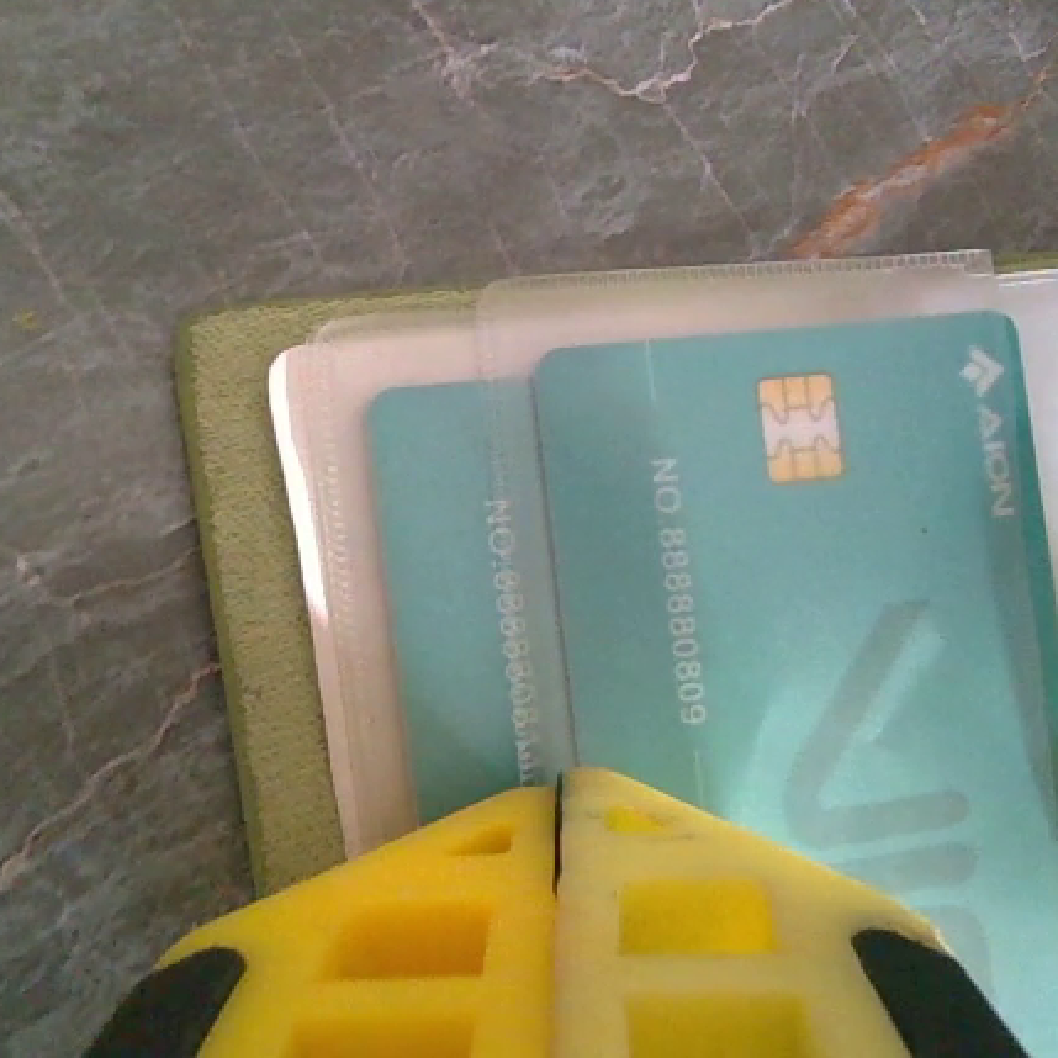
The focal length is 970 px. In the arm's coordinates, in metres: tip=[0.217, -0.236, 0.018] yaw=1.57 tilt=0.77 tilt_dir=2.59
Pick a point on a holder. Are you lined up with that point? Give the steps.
Holder: at (228, 588)
Spot straight below the gripper: (534, 813)
Gap right in the picture ≈ -0.032 m
Gap up in the picture ≈ 0.023 m
Picture right, in the arm's axes = (cos(yaw), sin(yaw)) = (cos(1.57), sin(1.57)) = (0.001, 1.000)
Picture up, in the arm's axes = (-sin(yaw), cos(yaw)) = (-1.000, 0.001)
Move = gap right * picture right + gap up * picture up = -0.032 * (0.001, 1.000) + 0.023 * (-1.000, 0.001) = (-0.023, -0.032) m
Target = tip + move = (0.217, -0.236) + (-0.023, -0.032) = (0.194, -0.268) m
Distance to move = sqrt((-0.023)^2 + (-0.032)^2) = 0.039 m
Lined up (within 0.02 m)? 0.039 >= 0.02, so no
